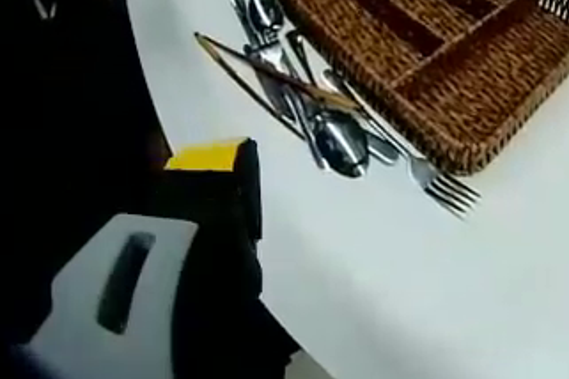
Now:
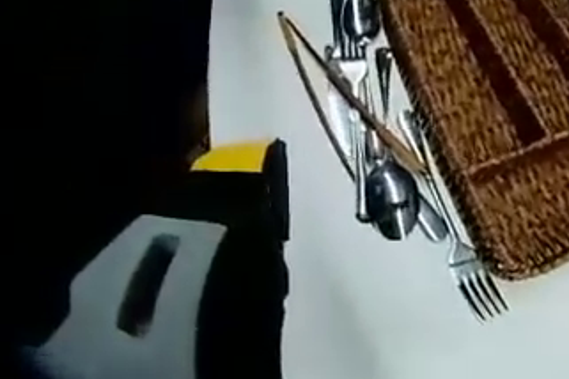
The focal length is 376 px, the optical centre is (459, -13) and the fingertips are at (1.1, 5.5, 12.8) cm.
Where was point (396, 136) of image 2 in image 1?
[325, 89]
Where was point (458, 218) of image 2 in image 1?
[401, 136]
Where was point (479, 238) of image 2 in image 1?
[426, 145]
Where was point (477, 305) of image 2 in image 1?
[451, 201]
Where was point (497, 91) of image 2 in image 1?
[395, 30]
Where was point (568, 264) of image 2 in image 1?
[512, 142]
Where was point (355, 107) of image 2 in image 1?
[283, 81]
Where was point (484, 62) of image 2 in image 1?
[378, 13]
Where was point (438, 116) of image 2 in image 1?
[353, 58]
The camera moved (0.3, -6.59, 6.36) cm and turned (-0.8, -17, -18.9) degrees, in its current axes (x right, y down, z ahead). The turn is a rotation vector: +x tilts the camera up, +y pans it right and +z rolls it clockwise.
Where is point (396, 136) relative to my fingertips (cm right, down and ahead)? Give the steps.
In image 1: (325, 89)
Lens distortion: significant, but it mostly cancels in the depth
Corrected for the turn = (325, 89) rotated by (0.8, 17, 18.9) degrees = (418, 49)
Parallax in y = 49 − 136 = -87 px
Pixels from centre = 49 − (-13) = 62 px
Depth = (focal length × move down − pixels from centre × move ahead) ÷ parallax = (376 × (-6.59) − 62 × 6.36) ÷ (-87) = (-2477.84 − 394.32) ÷ (-87) = -2872.16 ÷ (-87) = 33.0 cm
Right of the camera ≈ -5.9 cm
Down from the camera ≈ 14.0 cm
Offset = (right, down, depth) − fingertips = (-5.9, 14.0, 33.0) − (1.1, 5.5, 12.8) = (-7.0, 8.5, 20.2) cm
Between the fingers? no
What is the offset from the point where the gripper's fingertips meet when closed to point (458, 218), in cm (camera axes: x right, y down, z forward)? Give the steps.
In image 1: (401, 136)
Lens distortion: too large to triangulate
Estimated depth ≈ 26.7 cm
Right of the camera ≈ -0.1 cm
Down from the camera ≈ 19.1 cm
Offset = (right, down, depth) − fingertips = (-0.1, 19.1, 26.7) − (1.1, 5.5, 12.8) = (-1.2, 13.6, 13.9) cm
Between the fingers? no
